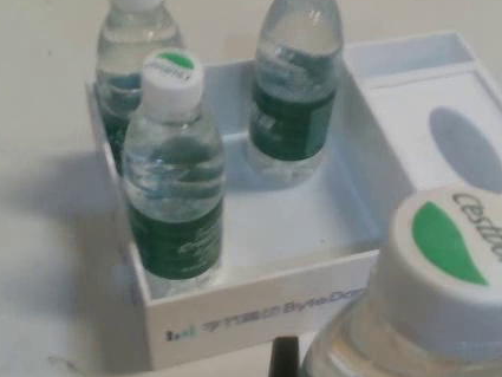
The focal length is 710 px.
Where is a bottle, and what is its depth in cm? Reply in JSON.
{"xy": [297, 66], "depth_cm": 47.0}
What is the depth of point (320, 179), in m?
0.582
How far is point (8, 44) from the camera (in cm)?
64.7
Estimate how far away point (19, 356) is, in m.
0.466
